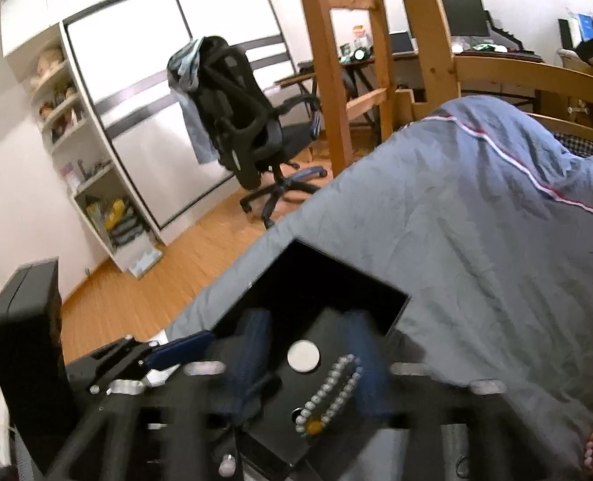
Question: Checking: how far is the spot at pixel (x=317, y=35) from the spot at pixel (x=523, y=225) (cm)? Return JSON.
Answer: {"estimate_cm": 48.2}

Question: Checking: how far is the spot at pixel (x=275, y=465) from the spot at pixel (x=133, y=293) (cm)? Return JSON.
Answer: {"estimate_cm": 171.8}

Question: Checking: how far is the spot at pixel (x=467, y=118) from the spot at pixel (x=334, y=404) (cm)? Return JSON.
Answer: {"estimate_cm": 45.1}

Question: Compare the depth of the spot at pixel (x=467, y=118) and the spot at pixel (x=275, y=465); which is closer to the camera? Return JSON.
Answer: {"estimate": "spot at pixel (x=275, y=465)"}

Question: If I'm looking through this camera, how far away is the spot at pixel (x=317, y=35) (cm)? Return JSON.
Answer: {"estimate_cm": 41.6}

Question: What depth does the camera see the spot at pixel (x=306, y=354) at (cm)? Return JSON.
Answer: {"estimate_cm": 23.9}

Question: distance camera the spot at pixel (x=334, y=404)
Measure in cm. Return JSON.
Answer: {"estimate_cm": 20.1}

